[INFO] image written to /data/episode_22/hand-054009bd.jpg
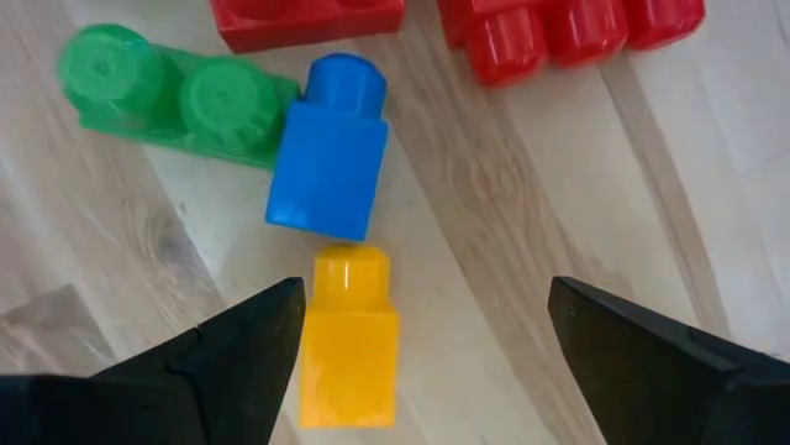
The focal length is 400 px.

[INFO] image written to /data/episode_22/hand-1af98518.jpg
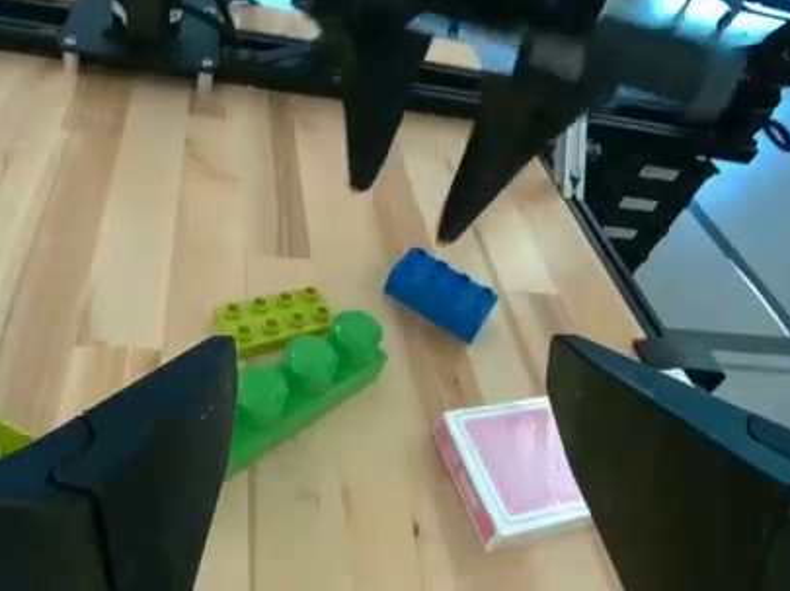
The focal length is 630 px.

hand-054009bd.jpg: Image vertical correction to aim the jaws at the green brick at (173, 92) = up
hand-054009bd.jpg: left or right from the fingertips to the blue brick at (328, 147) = left
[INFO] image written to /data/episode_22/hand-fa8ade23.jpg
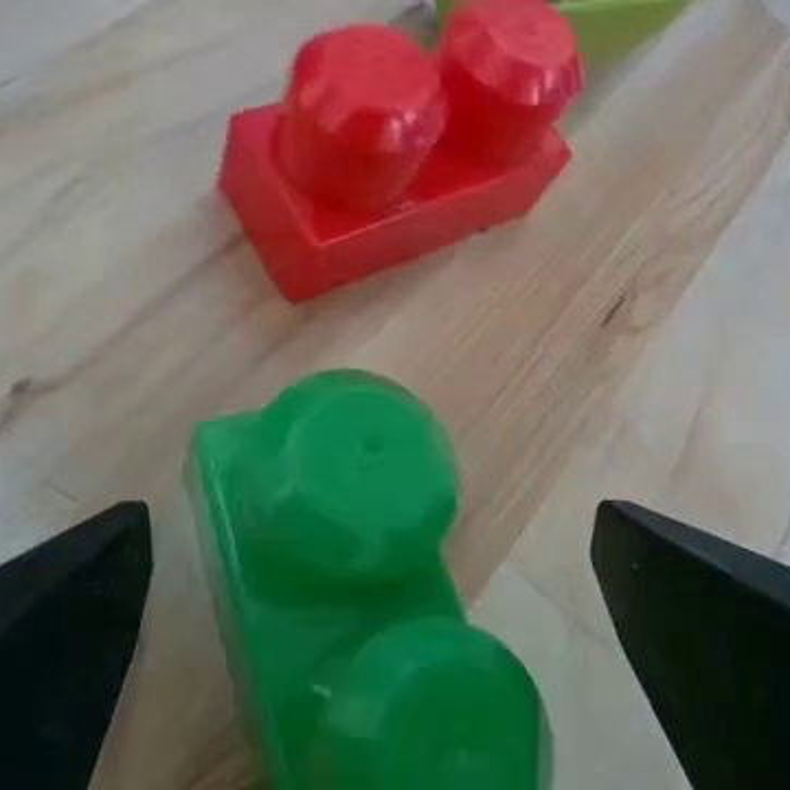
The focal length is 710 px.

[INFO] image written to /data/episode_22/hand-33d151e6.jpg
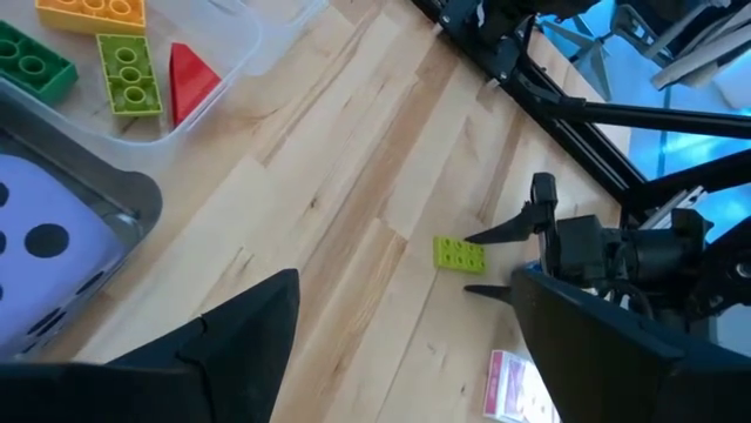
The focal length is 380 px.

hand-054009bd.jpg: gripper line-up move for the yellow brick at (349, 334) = 2.5 centimetres to the left / 1.9 centimetres down
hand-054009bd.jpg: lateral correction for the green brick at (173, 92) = 7.6 centimetres to the left
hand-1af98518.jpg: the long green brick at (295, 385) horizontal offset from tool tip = 3.5 centimetres to the left
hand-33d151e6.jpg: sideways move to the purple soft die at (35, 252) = 17.4 centimetres to the left
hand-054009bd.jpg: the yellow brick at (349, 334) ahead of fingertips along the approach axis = 0.9 centimetres
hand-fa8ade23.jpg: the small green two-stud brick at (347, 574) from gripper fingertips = 2.5 centimetres
